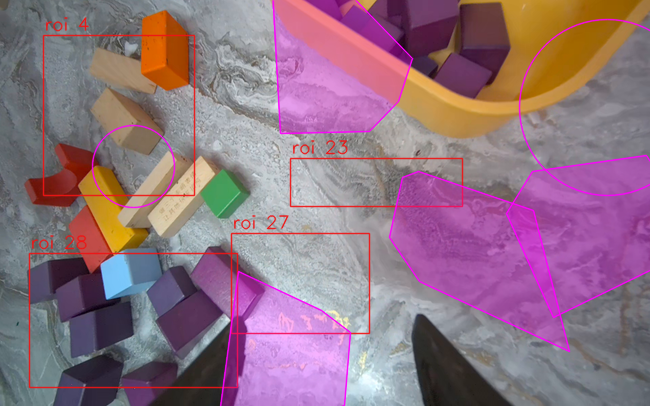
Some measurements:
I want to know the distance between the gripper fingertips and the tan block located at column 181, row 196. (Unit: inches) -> About 7.1 in.
